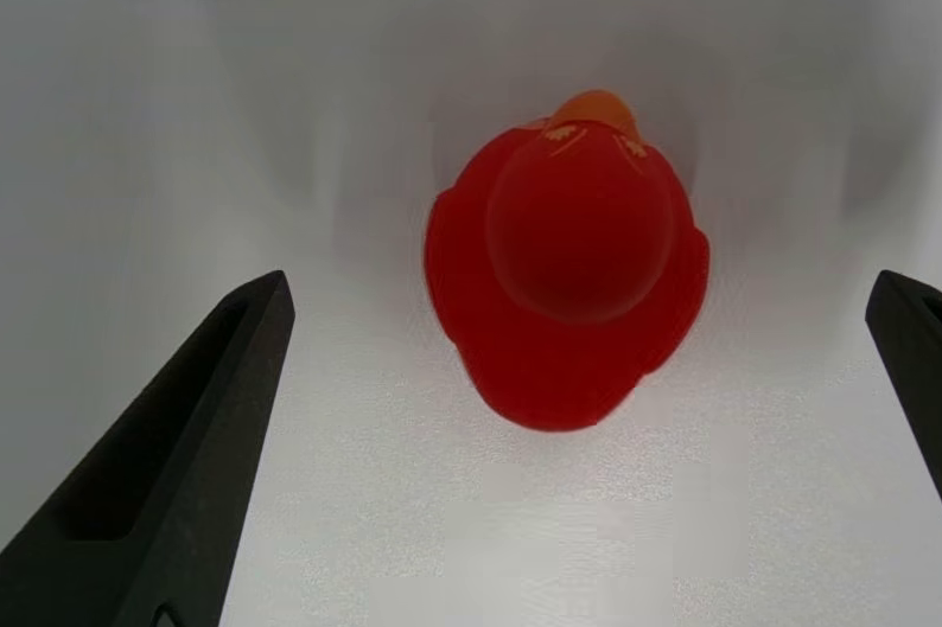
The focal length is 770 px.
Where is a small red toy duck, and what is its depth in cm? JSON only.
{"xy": [565, 242], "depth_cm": 10.4}
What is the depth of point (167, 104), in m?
0.14
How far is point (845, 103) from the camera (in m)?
0.14
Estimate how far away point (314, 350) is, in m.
0.14
